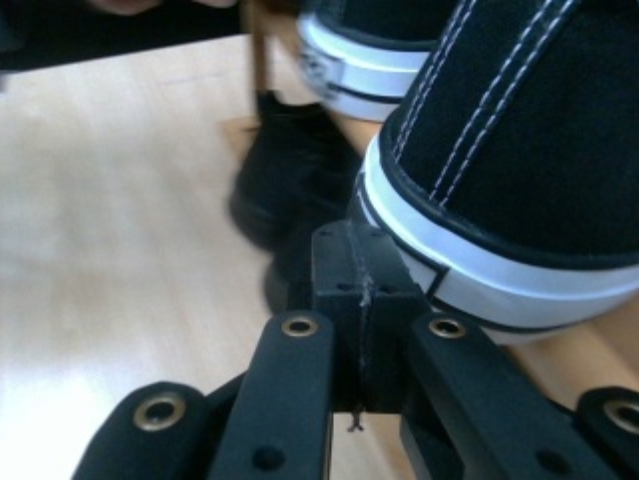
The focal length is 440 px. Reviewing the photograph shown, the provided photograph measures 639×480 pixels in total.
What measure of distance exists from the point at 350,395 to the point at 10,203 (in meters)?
0.415

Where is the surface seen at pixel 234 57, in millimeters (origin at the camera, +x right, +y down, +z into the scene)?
(-110, -235, 553)

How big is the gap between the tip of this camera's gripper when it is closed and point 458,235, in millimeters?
40

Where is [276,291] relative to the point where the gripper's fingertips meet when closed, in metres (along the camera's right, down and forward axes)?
(-0.035, 0.029, 0.189)

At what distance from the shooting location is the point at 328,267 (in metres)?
0.092

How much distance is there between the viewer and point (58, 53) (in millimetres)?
541

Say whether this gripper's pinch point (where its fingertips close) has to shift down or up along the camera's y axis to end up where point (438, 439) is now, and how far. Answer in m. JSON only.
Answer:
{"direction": "down", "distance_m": 0.027}

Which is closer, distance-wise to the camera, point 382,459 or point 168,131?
point 382,459

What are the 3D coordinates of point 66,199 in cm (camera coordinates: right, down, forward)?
(-23.1, -3.7, 38.7)

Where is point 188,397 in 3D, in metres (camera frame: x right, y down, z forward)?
(-0.018, 0.022, 0.060)

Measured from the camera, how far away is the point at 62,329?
0.312 metres

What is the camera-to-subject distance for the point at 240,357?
312mm

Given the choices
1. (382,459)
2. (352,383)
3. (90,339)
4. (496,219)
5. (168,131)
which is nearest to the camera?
(352,383)

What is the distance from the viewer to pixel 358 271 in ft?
0.295

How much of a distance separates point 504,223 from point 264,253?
265 mm

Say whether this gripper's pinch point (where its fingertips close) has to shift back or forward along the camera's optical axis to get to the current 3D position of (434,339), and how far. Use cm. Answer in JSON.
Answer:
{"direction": "back", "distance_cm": 4.1}

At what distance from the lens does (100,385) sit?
0.951 ft

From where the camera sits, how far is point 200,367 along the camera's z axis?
0.998 ft

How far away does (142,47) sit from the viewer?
0.575 meters

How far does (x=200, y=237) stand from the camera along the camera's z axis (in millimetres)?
374

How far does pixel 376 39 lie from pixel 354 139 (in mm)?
40

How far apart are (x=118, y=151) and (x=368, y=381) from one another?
42.5 cm

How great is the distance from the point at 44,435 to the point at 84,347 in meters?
0.060

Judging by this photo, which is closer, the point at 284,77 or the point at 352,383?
the point at 352,383

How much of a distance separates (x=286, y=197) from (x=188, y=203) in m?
0.130

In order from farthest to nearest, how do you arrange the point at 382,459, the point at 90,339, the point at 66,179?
the point at 66,179
the point at 90,339
the point at 382,459

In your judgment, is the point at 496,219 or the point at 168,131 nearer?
the point at 496,219
